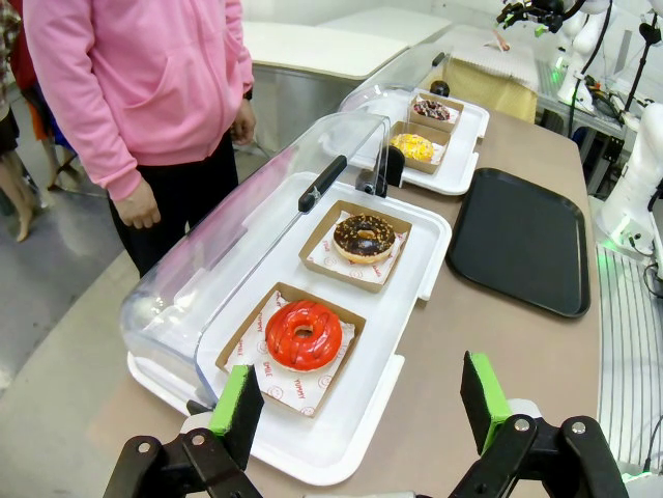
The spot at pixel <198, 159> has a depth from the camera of 77.2 cm.
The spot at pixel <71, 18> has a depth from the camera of 40.9 cm.
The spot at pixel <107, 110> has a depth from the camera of 56.1 cm.
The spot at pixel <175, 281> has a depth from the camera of 31.0 cm.
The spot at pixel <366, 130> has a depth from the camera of 48.2 cm.
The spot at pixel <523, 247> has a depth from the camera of 60.9 cm.
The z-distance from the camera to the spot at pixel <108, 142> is 57.3 cm.
